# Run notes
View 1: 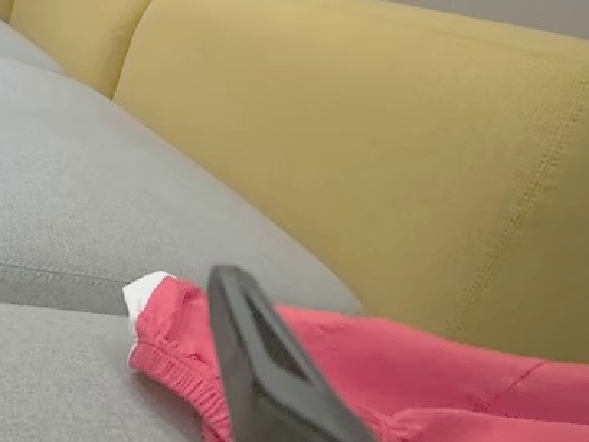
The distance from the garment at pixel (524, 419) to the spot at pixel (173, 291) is 175 millimeters.
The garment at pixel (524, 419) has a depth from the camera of 340 millimeters.
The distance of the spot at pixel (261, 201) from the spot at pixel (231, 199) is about 131 millimeters.
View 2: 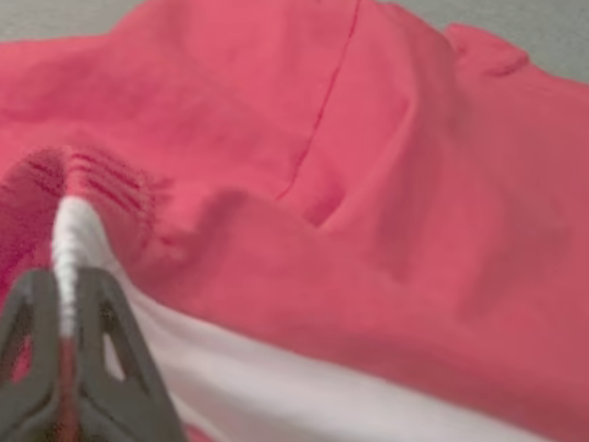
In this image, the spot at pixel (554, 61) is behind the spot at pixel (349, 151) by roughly 124 millimeters.
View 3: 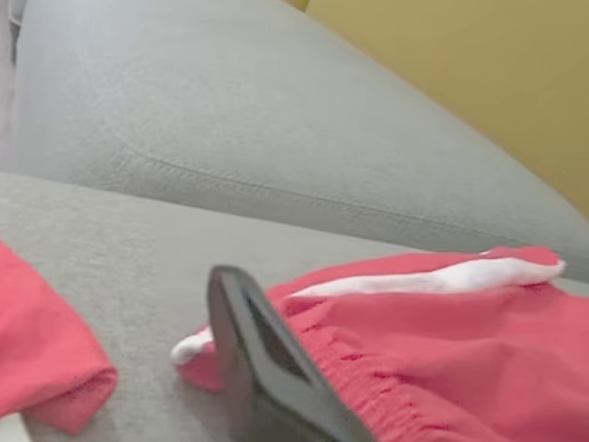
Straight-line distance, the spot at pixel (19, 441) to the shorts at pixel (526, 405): 164 millimeters.
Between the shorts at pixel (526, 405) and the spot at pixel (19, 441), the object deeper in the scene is the shorts at pixel (526, 405).
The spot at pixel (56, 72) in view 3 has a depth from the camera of 784 millimeters.
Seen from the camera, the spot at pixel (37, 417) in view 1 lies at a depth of 304 millimeters.
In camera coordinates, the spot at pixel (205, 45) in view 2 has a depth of 230 millimeters.
